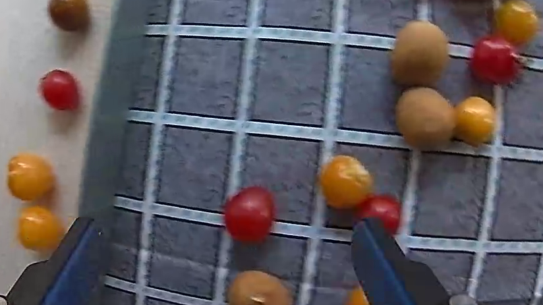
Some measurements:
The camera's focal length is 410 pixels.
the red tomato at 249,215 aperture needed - 2 centimeters
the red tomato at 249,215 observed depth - 16 centimeters
